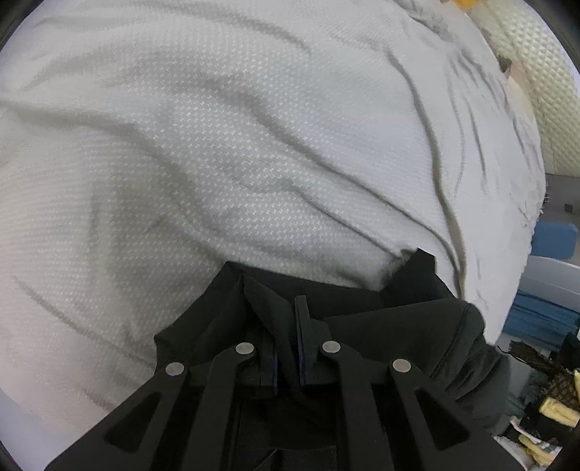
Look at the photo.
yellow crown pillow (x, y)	No yellow crown pillow visible
wrinkled white textured sheet position in the image	<221, 150>
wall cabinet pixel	Not in view
viewer distance to the surface at <391, 239> (cm)	24.8
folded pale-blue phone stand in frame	No
